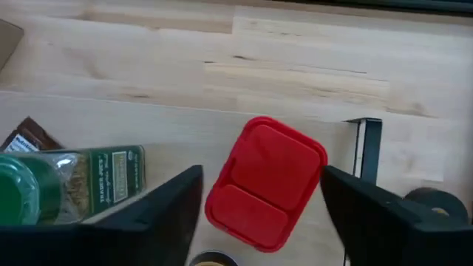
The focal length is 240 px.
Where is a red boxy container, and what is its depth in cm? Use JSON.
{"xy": [264, 185], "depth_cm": 12.6}
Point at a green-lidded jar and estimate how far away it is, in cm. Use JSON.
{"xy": [30, 181], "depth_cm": 10.9}
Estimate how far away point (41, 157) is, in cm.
12.1
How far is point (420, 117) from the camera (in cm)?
33.9
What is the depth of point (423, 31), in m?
0.338
